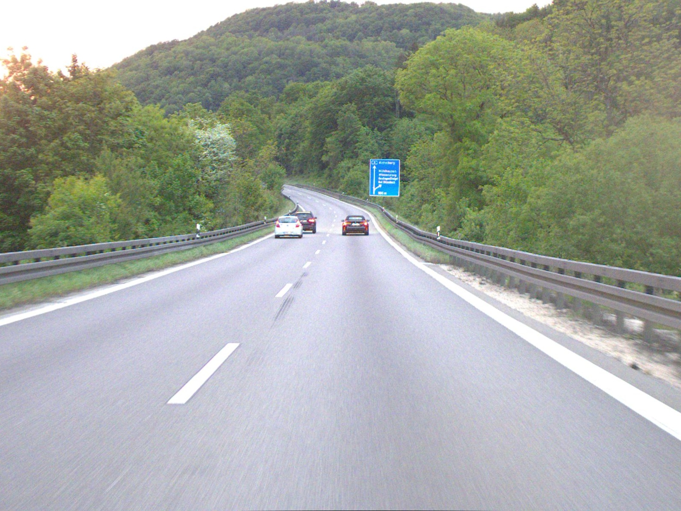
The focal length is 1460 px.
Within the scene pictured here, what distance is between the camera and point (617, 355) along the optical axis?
17416 millimetres

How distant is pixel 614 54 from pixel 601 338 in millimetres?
59914

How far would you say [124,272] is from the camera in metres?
37.5

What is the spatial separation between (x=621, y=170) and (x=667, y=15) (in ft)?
60.3

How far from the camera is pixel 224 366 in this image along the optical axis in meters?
15.6

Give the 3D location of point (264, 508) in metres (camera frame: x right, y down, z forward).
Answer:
(-0.42, 1.39, 8.11)

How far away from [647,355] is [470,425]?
22.2 feet

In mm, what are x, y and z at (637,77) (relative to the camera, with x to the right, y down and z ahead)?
(15909, -9473, 77909)

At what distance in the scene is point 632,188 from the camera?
2398 inches

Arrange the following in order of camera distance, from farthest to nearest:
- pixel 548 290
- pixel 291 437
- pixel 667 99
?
pixel 667 99, pixel 548 290, pixel 291 437

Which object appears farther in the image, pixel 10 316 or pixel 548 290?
pixel 548 290

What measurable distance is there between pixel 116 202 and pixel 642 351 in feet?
128

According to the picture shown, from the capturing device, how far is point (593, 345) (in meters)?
18.7

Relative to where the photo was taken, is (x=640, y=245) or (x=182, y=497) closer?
(x=182, y=497)

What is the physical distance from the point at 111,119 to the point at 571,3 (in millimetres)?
24760

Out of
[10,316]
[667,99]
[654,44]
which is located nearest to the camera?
[10,316]

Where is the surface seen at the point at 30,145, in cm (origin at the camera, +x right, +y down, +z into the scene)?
(-1479, -521, 6982)

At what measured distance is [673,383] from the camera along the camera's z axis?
47.3 feet

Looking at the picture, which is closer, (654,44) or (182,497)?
(182,497)

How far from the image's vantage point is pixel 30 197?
72277mm

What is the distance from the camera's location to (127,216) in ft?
199

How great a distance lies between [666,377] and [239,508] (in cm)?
808

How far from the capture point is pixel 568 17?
77.7 metres
